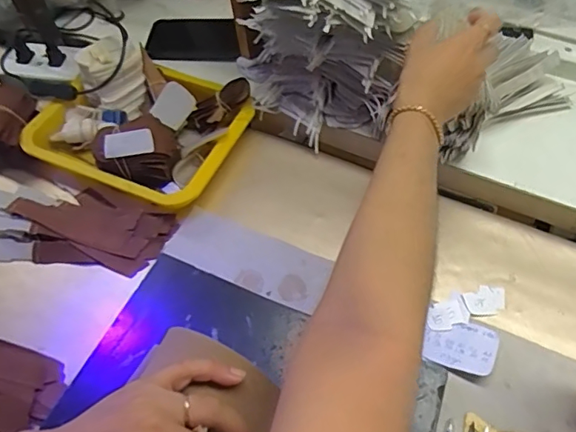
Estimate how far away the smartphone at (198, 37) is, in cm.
74.3
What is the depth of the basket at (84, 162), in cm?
64.7
